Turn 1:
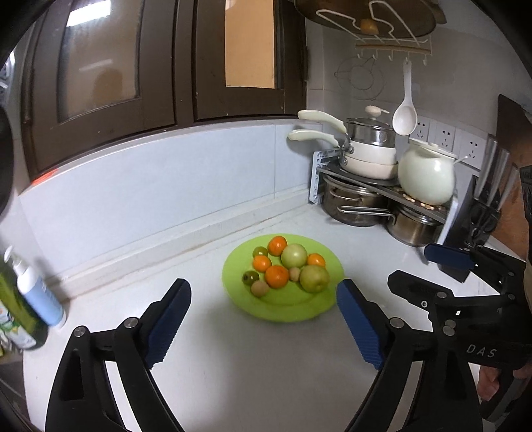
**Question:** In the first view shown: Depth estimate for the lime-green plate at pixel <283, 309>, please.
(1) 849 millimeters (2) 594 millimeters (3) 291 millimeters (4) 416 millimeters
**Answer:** (3) 291 millimeters

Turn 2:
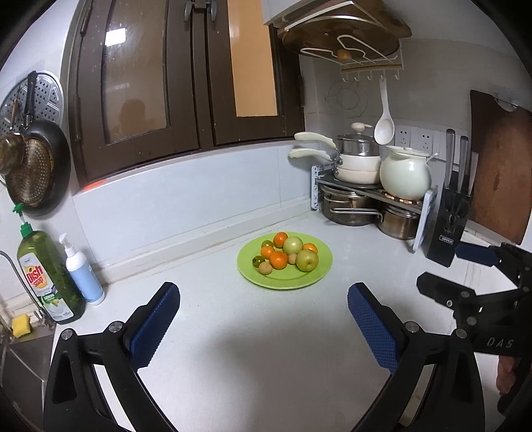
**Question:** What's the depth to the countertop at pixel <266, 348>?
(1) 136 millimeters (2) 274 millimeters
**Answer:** (2) 274 millimeters

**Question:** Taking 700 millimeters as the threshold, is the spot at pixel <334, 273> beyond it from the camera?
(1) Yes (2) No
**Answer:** (2) No

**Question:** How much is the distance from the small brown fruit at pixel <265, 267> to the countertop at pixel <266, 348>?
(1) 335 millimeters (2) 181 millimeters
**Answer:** (2) 181 millimeters

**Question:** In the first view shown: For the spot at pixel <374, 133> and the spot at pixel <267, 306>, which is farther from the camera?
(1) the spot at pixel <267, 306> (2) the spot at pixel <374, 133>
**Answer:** (2) the spot at pixel <374, 133>

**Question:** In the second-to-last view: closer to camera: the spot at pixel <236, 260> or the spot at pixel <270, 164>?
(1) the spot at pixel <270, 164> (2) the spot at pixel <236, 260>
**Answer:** (2) the spot at pixel <236, 260>

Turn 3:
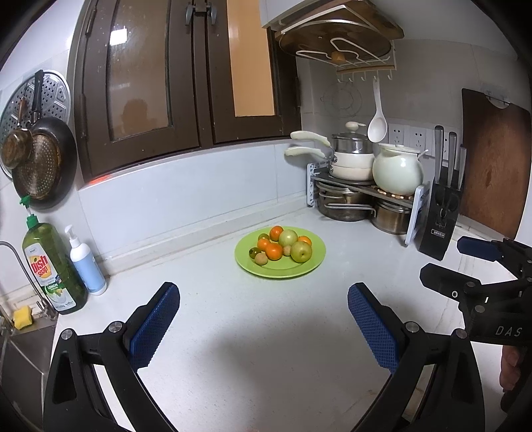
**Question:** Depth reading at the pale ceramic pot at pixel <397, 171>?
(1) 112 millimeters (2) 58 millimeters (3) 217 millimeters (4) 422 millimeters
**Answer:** (4) 422 millimeters

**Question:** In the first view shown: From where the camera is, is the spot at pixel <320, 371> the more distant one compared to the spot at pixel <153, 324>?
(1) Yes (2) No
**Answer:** (1) Yes

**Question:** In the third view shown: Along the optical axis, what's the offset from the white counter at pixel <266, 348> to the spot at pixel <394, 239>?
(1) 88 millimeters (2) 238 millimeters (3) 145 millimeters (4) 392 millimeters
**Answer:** (2) 238 millimeters

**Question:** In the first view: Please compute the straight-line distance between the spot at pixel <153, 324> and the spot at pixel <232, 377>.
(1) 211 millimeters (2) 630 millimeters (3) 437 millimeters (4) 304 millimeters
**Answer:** (1) 211 millimeters

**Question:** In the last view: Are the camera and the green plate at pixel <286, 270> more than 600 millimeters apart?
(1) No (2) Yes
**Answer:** (1) No

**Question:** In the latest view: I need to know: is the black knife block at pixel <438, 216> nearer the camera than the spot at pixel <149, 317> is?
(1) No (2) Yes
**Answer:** (1) No

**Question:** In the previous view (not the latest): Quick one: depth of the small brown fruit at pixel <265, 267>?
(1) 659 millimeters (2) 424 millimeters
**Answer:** (2) 424 millimeters

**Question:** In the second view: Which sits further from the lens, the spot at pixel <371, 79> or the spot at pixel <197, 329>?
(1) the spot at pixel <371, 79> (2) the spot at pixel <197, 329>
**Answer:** (1) the spot at pixel <371, 79>

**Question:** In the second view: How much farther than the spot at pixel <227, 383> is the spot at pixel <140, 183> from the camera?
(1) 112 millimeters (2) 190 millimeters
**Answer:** (2) 190 millimeters

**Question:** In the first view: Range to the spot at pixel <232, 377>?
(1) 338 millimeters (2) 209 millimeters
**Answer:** (2) 209 millimeters

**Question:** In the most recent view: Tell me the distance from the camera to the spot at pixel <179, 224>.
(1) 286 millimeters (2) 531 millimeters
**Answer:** (2) 531 millimeters

